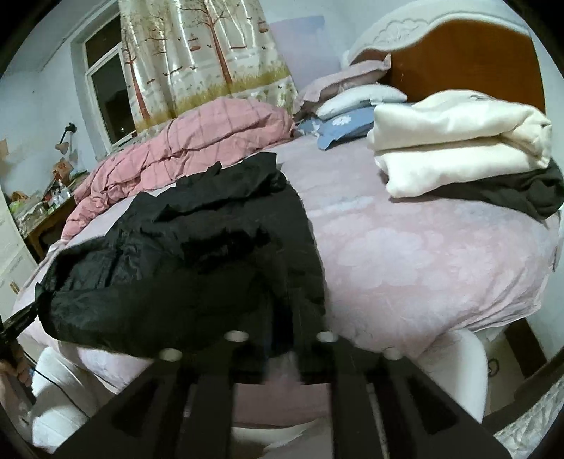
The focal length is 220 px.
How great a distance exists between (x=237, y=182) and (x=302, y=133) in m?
0.599

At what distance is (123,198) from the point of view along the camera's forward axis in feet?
3.257

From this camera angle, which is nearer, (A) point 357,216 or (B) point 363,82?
(A) point 357,216

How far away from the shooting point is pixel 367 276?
0.594 feet

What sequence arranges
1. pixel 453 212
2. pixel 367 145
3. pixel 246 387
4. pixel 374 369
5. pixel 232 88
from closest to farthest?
pixel 374 369 → pixel 246 387 → pixel 453 212 → pixel 367 145 → pixel 232 88

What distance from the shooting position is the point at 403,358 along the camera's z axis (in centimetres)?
6.4

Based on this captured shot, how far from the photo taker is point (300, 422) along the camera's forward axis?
0.102m

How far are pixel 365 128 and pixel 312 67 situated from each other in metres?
1.014

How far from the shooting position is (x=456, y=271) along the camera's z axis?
14.3 cm

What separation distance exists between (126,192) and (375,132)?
1.226 meters

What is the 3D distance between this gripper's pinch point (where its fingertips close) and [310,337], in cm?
5.0

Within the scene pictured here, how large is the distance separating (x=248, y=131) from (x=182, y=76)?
3.009 ft

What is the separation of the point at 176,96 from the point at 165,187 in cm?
88.3

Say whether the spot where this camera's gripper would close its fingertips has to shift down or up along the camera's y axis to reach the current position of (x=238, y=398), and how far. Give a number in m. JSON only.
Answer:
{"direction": "down", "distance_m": 0.079}

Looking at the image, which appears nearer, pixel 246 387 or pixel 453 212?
pixel 246 387

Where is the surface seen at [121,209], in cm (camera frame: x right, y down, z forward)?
(-74.9, -13.5, 80.1)

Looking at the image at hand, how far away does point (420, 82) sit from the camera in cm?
50.5

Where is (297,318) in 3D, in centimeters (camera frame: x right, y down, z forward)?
(0.7, 3.6, 9.2)

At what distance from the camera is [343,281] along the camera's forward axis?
18.6cm

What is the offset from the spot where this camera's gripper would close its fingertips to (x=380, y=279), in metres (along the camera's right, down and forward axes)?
(0.085, -0.001, 0.043)

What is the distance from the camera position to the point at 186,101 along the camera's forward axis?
115.9 cm

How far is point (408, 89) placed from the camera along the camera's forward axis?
1.936 feet

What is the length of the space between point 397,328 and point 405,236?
0.349ft

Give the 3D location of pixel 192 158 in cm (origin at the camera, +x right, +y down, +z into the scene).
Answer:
(-34.9, -31.2, 75.8)

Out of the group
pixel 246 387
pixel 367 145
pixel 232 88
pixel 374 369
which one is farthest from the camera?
pixel 232 88

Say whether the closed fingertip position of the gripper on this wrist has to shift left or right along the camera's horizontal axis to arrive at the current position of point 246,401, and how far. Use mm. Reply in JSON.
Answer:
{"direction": "left", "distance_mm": 26}

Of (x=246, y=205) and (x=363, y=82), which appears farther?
(x=363, y=82)
